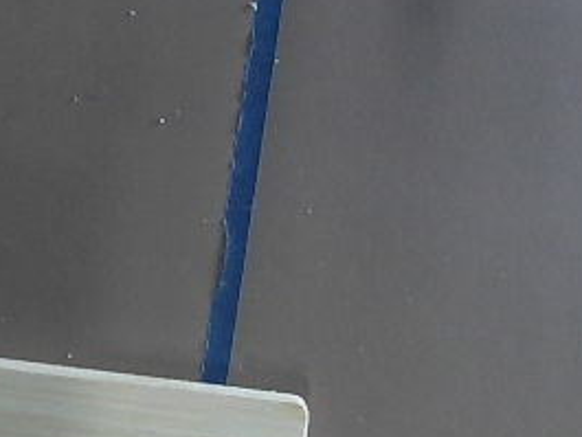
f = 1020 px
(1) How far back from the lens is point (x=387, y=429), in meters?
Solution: 0.393 meters
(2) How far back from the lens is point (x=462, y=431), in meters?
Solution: 0.395 meters
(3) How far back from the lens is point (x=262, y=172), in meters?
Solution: 0.391 meters
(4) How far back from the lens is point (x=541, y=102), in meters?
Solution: 0.396 meters
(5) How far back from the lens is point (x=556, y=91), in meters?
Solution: 0.397 meters
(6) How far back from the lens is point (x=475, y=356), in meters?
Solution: 0.395 meters
